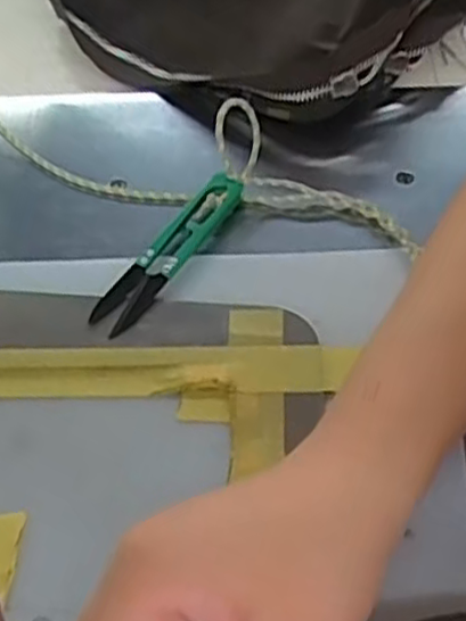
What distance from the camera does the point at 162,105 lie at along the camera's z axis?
1.507 ft

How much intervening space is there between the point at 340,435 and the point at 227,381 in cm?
10.8

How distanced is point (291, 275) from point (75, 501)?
0.487 feet

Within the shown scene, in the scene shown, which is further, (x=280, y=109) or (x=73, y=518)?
(x=280, y=109)

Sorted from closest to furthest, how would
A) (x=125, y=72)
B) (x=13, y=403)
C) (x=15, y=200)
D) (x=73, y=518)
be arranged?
(x=73, y=518)
(x=13, y=403)
(x=15, y=200)
(x=125, y=72)

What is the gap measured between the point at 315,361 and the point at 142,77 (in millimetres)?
226

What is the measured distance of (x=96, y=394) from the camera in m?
0.341

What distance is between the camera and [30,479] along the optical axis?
317 mm

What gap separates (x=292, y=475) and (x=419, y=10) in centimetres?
29.7

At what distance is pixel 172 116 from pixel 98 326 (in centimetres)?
15.0

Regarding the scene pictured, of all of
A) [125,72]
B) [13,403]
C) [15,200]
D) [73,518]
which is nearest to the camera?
[73,518]

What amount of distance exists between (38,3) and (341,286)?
292 mm

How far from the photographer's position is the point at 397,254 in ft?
1.231

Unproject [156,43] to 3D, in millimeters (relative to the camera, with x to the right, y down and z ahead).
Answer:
(-46, -158, 504)

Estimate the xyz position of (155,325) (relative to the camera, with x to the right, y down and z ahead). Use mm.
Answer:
(-35, 8, 358)

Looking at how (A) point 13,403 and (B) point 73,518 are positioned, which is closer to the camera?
(B) point 73,518

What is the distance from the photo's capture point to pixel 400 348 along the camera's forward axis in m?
0.253

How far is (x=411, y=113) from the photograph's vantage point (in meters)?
0.458

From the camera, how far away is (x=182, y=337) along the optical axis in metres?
0.355

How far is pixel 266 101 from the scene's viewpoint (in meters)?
0.435

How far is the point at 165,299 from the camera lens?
0.370m

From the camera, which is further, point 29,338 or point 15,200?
point 15,200

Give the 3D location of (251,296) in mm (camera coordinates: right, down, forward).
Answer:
(9, -5, 369)
